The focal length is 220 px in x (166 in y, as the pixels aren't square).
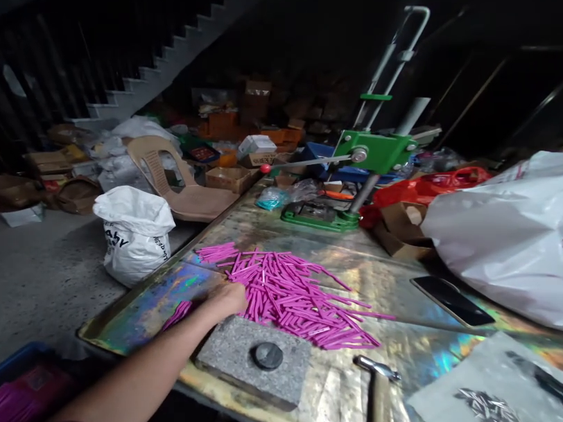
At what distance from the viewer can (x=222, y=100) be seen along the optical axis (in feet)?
12.97

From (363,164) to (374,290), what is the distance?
0.46 metres

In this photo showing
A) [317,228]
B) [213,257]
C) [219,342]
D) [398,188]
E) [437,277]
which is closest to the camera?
[219,342]

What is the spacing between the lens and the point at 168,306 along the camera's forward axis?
402mm

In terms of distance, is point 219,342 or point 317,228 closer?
point 219,342

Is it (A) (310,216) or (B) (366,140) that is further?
(A) (310,216)

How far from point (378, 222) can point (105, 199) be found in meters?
1.06

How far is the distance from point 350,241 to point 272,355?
545mm

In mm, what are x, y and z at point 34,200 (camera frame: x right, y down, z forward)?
(-2030, -125, 1427)

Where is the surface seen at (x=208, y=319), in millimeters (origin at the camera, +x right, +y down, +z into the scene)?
(-109, 217, 297)

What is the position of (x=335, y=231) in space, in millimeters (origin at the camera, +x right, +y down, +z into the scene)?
(181, 98, 810)

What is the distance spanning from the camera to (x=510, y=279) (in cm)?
55.7

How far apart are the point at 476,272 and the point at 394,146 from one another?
445 millimetres

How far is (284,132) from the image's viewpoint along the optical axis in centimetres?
421.9

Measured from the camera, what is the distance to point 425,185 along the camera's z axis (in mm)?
796

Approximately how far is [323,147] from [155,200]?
2.854 ft

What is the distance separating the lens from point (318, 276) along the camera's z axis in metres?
0.58

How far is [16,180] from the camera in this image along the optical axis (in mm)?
1263

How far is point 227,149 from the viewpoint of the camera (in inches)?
129.02

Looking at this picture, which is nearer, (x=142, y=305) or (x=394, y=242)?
(x=142, y=305)

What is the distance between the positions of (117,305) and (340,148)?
0.77 metres

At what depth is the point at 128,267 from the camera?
2.520 feet

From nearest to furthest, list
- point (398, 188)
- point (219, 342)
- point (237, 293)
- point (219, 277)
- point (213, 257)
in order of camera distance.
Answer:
point (219, 342) < point (237, 293) < point (219, 277) < point (213, 257) < point (398, 188)
